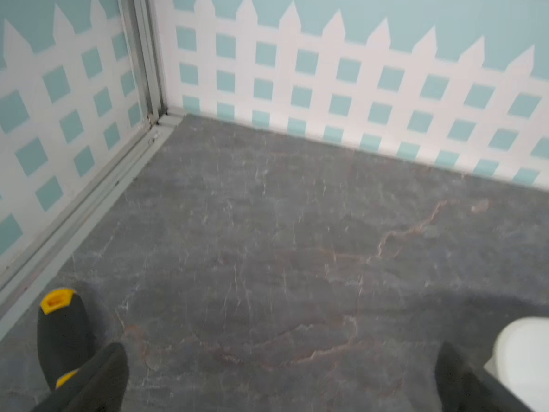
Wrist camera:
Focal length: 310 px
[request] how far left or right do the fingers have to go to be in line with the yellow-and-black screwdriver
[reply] Left 145 mm.
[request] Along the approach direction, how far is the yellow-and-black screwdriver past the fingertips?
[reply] About 79 mm.
